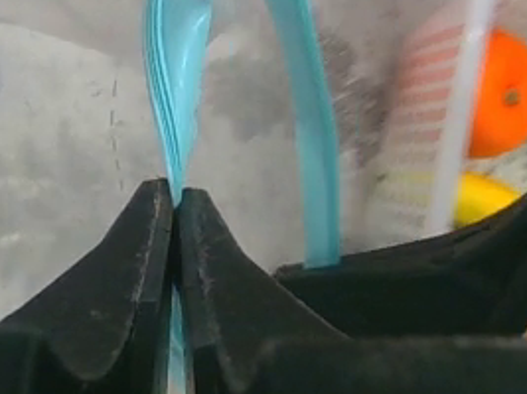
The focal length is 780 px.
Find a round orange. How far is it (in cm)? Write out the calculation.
Location: (510, 103)
Endpoints: (500, 152), (524, 43)
Apparent span = √((524 − 500)² + (152 − 43)²) = 112 px
Real span ≈ 6.0 cm
Depth = focal length × real span ÷ apparent span = 780 × 6.0 ÷ 112 = 41.8 cm
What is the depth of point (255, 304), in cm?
8.8
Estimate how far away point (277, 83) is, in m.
0.42
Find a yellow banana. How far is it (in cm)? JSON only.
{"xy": [480, 194], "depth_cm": 42.2}
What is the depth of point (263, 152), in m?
0.42
